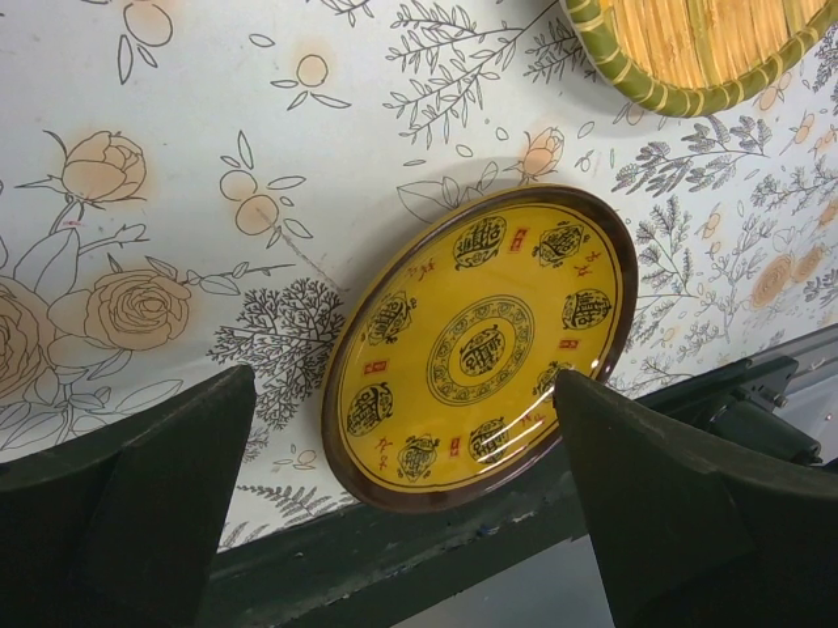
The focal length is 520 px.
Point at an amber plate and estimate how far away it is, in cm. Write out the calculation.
Location: (516, 291)
Edge pixels: (361, 499), (593, 196)
Apparent size = sqrt((593 - 361)^2 + (499 - 196)^2) = 382 px
True size ≈ 14.5 cm
Depth = focal length * true size / apparent size = 520 * 14.5 / 382 = 19.7 cm
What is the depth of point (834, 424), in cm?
57.0
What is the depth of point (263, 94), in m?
0.133
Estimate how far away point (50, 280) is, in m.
0.130
